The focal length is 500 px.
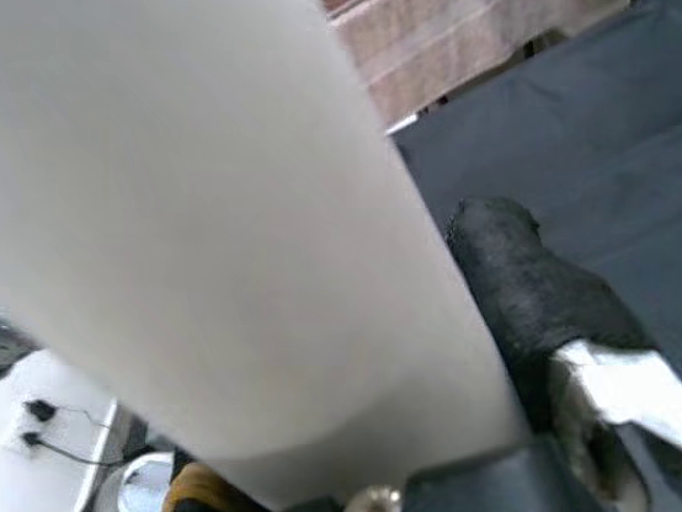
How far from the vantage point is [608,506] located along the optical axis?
0.235 ft

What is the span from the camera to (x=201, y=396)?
0.063 m

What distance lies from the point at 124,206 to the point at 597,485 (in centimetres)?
7.2

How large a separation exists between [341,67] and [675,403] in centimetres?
6.2

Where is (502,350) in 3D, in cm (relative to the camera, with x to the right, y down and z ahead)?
(2.3, 1.4, 7.1)

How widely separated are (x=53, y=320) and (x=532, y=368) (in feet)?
0.202

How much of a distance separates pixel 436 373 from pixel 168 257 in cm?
3.8

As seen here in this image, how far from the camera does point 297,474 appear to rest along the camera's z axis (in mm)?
72

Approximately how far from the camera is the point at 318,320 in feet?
0.195

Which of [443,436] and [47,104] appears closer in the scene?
[47,104]

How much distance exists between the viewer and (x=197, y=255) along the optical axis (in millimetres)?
53

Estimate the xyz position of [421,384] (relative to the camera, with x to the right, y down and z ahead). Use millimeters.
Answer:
(11, 17, 67)

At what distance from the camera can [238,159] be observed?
0.168ft

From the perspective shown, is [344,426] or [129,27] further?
[344,426]

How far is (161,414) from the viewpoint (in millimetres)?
67

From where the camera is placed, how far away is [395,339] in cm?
6.4

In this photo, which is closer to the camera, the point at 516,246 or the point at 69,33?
the point at 69,33

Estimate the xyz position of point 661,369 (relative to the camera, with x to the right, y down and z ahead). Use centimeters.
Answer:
(4.5, 1.6, 6.9)

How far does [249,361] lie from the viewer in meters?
0.060

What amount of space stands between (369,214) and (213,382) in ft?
0.093
